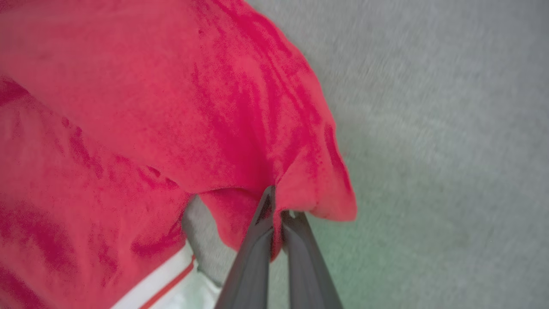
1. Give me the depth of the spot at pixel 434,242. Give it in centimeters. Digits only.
12.6
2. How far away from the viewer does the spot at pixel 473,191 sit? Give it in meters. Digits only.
0.126
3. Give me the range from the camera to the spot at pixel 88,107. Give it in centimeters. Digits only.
14.3
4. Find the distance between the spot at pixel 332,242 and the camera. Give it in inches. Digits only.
5.2
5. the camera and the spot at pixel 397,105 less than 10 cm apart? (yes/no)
No.
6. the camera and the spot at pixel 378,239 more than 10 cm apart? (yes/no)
Yes.
